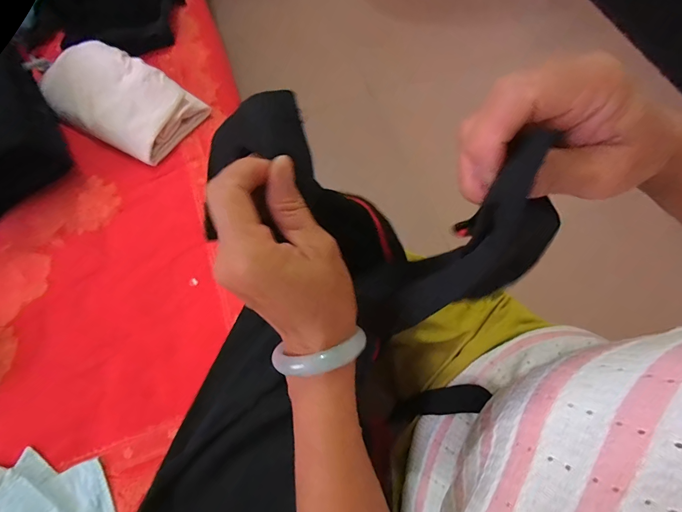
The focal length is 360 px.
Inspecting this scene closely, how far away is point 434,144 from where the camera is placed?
4.460ft

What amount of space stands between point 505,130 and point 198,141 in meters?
0.49

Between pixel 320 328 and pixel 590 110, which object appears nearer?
pixel 590 110

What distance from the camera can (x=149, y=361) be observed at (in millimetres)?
436

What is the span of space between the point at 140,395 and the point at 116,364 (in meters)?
0.05

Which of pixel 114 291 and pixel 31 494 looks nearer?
pixel 31 494

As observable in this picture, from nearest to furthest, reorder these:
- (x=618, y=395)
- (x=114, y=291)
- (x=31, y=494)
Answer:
(x=618, y=395) → (x=31, y=494) → (x=114, y=291)

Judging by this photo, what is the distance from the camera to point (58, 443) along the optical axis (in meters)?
0.39

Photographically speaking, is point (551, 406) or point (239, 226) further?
point (551, 406)

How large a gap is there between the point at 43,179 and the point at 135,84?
0.19 metres

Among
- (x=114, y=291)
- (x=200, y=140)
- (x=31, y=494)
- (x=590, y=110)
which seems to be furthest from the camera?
(x=200, y=140)

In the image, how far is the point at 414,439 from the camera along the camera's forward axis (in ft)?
1.33

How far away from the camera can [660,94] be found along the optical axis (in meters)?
1.14

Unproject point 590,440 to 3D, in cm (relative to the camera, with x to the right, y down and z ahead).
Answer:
(13.4, 9.9, 19.2)

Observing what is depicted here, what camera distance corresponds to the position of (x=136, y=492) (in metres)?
0.37

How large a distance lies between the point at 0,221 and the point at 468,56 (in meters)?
1.46

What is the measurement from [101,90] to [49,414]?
433 mm

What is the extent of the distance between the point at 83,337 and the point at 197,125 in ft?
1.09

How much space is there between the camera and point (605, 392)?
20.1 centimetres

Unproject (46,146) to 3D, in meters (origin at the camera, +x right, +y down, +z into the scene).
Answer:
(-0.407, -0.151, 0.497)

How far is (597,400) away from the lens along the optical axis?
201mm

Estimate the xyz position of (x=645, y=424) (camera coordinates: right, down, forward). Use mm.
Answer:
(153, 85, 181)

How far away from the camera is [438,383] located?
0.43 metres
